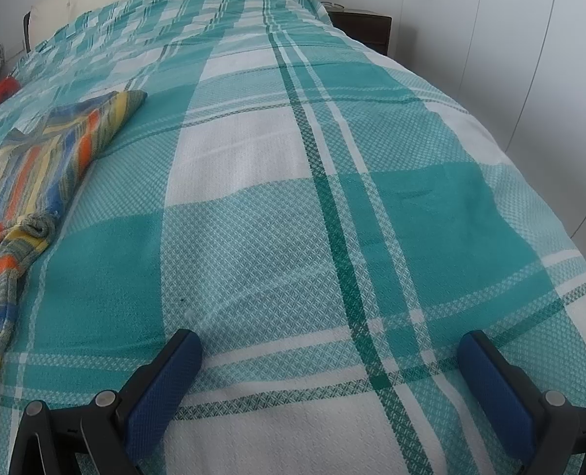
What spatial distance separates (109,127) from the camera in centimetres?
19.4

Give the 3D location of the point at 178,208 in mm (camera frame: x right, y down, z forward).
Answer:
(-54, -14, 134)

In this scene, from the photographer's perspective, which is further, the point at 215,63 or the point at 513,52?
the point at 513,52

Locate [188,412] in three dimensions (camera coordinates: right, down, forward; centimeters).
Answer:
(-3.3, 5.2, 7.6)

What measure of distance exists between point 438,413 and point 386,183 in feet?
0.335

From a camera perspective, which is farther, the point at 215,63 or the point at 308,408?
the point at 215,63

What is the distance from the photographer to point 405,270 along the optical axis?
10.4cm

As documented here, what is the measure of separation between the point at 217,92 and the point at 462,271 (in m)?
0.219

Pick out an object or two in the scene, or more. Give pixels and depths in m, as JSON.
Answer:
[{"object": "dark nightstand", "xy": [363, 27], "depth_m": 1.168}]

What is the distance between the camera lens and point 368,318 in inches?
3.66

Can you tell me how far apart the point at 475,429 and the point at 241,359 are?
7.6 cm

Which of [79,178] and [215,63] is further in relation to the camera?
[215,63]

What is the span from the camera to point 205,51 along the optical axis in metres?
0.337

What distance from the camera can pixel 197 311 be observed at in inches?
3.87

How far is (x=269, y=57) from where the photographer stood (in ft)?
0.896

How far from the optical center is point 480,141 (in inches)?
6.54

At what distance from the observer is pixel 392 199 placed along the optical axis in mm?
129

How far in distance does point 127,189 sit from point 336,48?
283 millimetres
